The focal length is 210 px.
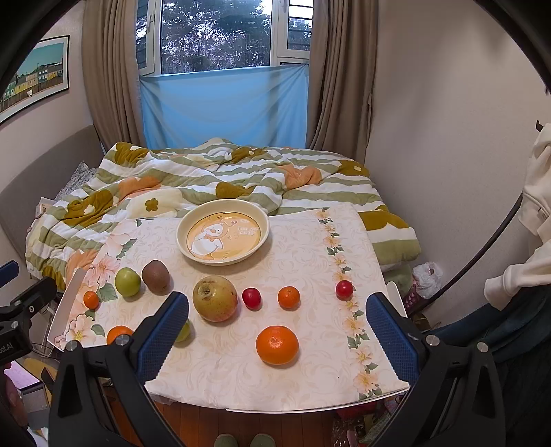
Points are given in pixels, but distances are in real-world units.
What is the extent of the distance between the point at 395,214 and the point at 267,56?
4.525 feet

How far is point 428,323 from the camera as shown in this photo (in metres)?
0.68

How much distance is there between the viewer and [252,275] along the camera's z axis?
0.39m

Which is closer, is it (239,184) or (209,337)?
(209,337)

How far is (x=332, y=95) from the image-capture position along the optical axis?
3.821ft

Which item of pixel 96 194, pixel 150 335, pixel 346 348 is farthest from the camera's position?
pixel 96 194

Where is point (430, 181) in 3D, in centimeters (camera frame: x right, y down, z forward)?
(68.2, -24.0, 73.3)

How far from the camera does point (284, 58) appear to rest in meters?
1.12

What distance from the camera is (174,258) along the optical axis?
0.41 metres

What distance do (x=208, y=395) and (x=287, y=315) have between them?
0.591 feet

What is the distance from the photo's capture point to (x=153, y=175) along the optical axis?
91.5 cm

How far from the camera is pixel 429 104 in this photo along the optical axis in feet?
2.04

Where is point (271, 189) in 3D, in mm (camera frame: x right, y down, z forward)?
(-20, -189, 873)

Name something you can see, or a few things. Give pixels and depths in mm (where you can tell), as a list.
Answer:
- kiwi (156, 276): 328 mm
- blue sheet (224, 106): 1347 mm
- empty cream plate (182, 248): 383 mm
- white garment (537, 220)
- large yellow pear (215, 298): 283 mm

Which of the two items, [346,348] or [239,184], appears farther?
[239,184]

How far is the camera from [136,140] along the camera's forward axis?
4.138 feet

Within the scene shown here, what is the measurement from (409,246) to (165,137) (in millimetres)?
1806

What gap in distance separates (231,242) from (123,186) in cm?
86.1
